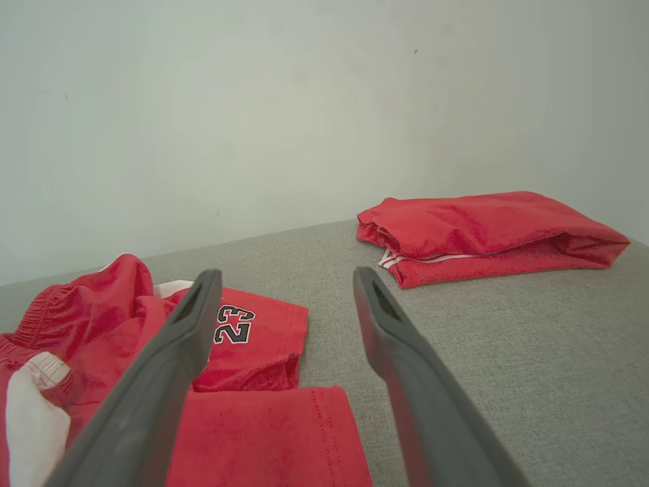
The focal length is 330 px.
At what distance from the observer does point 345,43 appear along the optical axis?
0.529m

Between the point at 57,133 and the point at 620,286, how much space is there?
770 mm

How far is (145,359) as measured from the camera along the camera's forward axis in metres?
0.069

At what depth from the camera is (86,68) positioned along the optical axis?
0.502m

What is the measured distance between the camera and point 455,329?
0.249 metres

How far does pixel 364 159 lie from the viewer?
59.8cm

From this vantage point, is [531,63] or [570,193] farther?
[570,193]

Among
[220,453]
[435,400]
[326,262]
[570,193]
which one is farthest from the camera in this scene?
[570,193]

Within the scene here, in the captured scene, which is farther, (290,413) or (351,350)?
(351,350)

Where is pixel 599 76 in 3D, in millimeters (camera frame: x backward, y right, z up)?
(-579, 454, 275)

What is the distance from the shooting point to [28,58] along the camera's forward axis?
19.19 inches

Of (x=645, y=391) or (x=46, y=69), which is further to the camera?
(x=46, y=69)

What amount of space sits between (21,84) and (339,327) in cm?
64.3

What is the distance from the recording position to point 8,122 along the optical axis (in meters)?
0.516

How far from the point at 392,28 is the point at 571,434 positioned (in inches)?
21.87

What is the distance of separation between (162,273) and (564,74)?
69.2cm

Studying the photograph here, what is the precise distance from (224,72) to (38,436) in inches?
20.74

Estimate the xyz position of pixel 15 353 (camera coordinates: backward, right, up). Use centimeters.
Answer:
(-20.4, -21.5, -7.6)

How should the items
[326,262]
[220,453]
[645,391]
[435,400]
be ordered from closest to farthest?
[435,400] < [220,453] < [645,391] < [326,262]

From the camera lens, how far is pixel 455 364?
22.1cm

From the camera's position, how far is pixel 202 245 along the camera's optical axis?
0.629m

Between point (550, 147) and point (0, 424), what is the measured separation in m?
0.786

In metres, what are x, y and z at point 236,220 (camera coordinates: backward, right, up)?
(-0.618, -0.166, 0.044)
